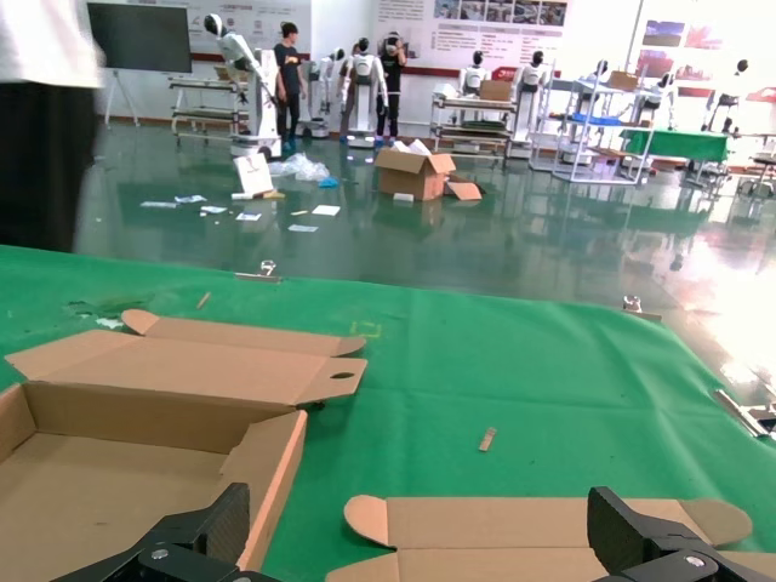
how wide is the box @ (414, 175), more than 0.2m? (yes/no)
yes

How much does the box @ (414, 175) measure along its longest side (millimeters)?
553mm

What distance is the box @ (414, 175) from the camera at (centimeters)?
397.9cm

